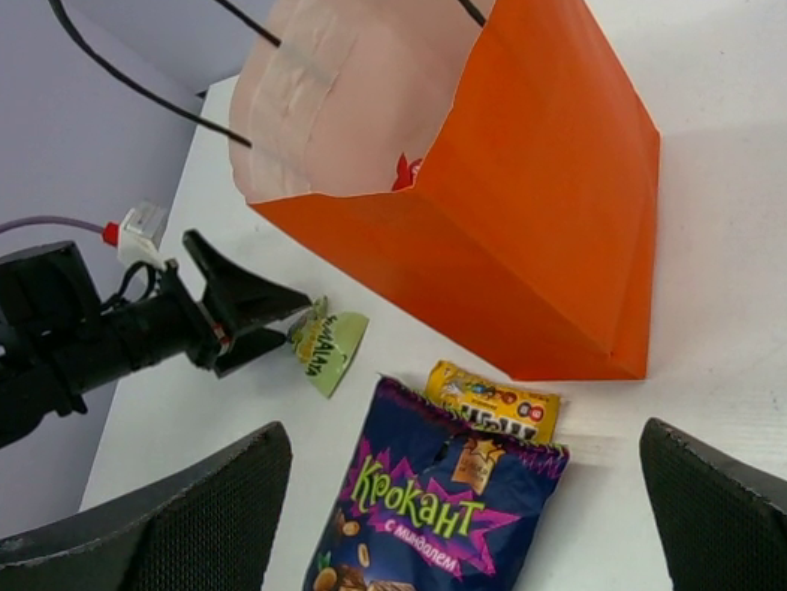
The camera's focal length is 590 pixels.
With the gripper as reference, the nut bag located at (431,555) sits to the left.
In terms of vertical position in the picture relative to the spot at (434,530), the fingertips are further up.
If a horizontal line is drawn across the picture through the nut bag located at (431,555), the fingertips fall above it.
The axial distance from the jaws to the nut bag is 7.1 centimeters.
